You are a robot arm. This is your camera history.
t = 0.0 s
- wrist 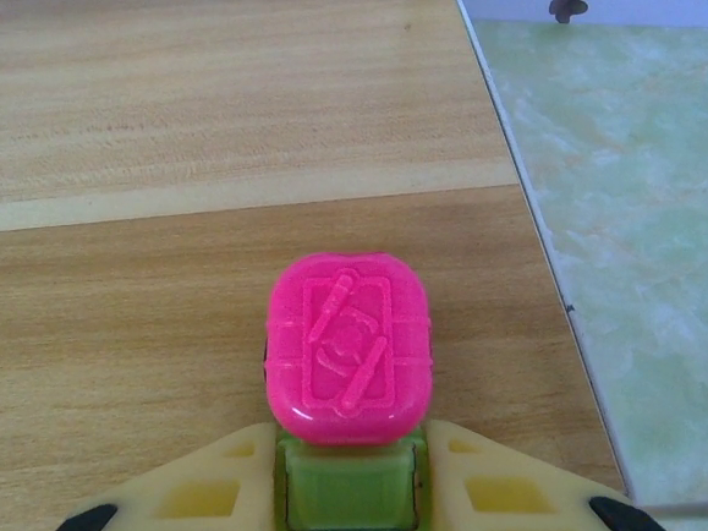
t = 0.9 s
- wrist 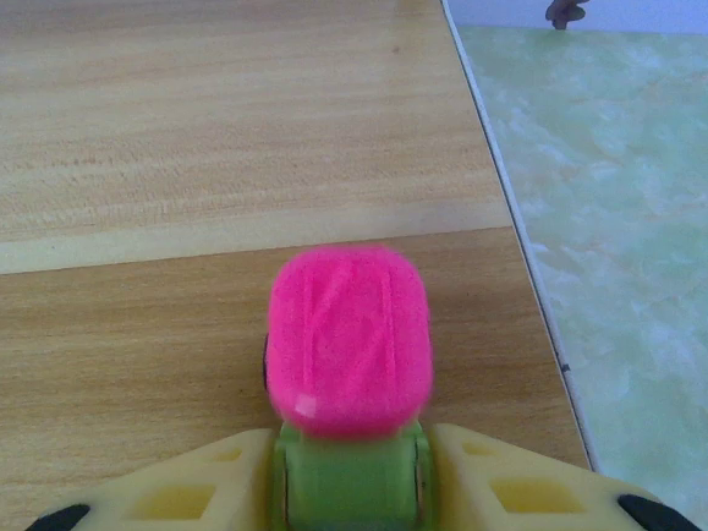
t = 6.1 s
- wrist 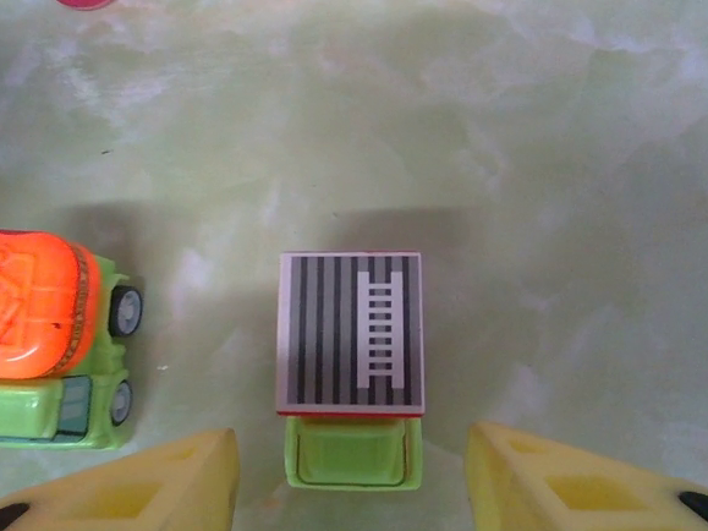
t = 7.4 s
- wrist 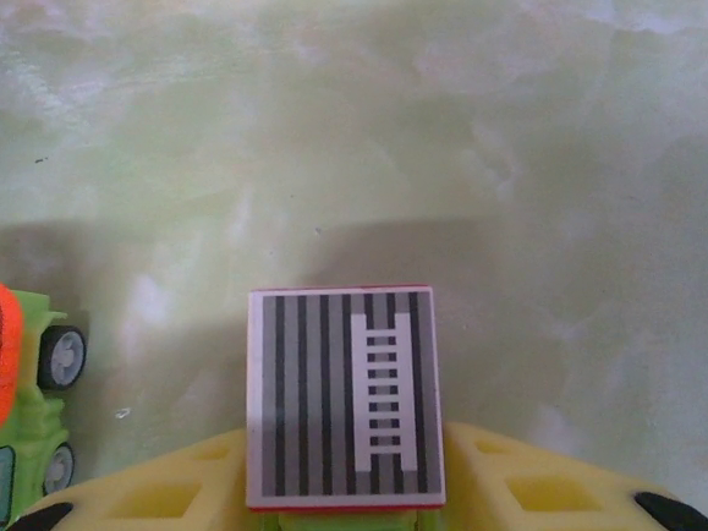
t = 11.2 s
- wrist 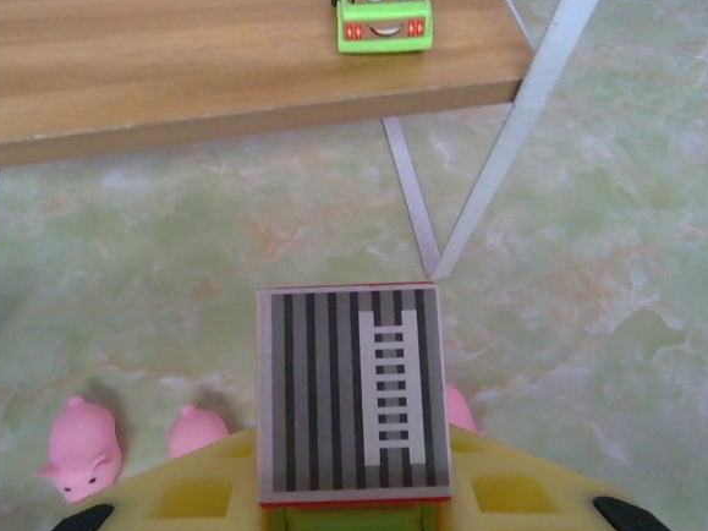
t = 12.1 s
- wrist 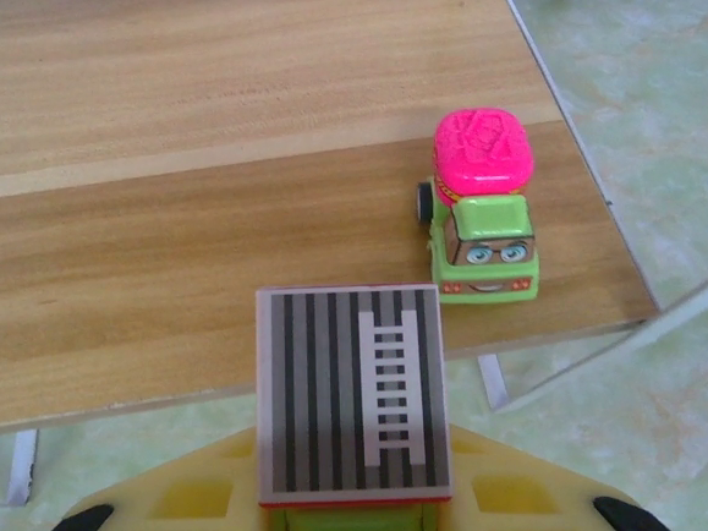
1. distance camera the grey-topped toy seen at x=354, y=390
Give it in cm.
6.4
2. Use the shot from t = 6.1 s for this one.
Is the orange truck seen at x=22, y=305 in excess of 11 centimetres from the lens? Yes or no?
No
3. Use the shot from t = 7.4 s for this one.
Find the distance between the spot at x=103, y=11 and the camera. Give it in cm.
11.6
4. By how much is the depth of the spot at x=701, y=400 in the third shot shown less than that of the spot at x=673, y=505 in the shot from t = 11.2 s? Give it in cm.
14.0
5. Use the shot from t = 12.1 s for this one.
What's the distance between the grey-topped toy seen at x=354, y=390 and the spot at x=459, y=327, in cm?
8.3
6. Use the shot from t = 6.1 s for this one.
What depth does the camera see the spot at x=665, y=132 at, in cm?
12.6
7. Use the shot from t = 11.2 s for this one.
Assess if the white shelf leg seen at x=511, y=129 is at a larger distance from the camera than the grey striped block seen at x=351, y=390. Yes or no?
Yes
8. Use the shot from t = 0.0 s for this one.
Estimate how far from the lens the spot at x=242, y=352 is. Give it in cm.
10.9
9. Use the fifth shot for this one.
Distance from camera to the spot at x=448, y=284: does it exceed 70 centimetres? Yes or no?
No
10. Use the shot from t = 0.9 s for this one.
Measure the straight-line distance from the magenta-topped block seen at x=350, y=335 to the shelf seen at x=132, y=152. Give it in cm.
9.7
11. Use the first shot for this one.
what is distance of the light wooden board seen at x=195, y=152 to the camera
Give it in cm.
13.7
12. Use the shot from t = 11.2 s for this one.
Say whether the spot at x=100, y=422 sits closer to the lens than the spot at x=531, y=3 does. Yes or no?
Yes
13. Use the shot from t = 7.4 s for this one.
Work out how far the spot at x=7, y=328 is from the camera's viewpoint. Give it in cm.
7.7
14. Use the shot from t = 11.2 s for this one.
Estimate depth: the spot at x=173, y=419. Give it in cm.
25.7
